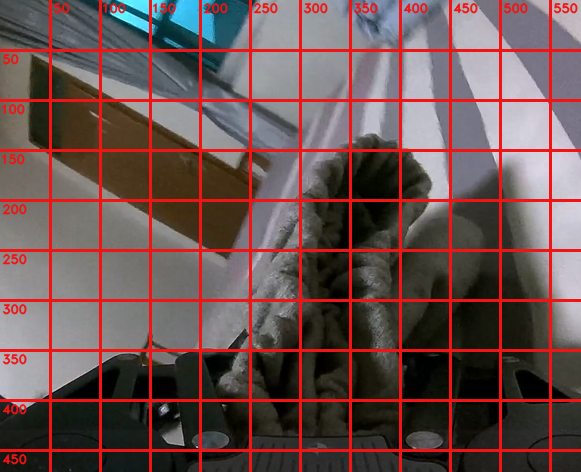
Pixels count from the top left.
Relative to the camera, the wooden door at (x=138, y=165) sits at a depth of 2.3 metres.
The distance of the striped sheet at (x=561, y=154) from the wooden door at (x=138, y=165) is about 2.4 metres.
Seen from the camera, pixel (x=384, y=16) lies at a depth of 0.6 metres.
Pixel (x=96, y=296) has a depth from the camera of 2.2 metres.
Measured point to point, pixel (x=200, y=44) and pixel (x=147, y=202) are 1.3 metres apart.
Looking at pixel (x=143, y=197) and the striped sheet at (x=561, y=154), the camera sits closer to the striped sheet at (x=561, y=154).
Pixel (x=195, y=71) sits 1.7 metres from the camera.
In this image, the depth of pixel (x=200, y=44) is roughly 1.7 metres.
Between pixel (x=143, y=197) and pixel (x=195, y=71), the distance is 1.1 metres.
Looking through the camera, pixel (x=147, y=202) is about 2.5 metres away.
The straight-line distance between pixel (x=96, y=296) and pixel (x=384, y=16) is 2.4 metres.
